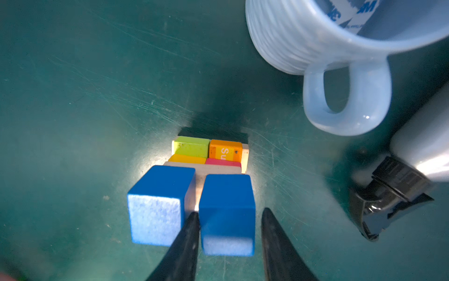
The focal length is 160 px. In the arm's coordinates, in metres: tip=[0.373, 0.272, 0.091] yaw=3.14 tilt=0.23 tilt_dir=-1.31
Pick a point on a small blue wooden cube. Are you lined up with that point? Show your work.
Small blue wooden cube: pixel (226, 202)
Going straight down, the gripper lands at: (224, 218)
Offset right in the picture ≈ 0.002 m
Offset up in the picture ≈ 0.018 m
Picture right, in the arm's axes = (cos(yaw), sin(yaw)) = (cos(3.14), sin(3.14)) = (-1.000, 0.002)
Picture up, in the arm's axes = (-sin(yaw), cos(yaw)) = (-0.002, -1.000)
Move = offset right × picture right + offset up × picture up = 0.002 × (-1.000, 0.002) + 0.018 × (-0.002, -1.000) = (-0.002, -0.018) m
Goal = tip + move = (0.373, 0.272) + (-0.002, -0.018) = (0.371, 0.254) m
Length of the move = √((-0.002)² + (-0.018)²) = 0.018 m
Lined up (within 0.02 m)? 0.018 < 0.02, so yes
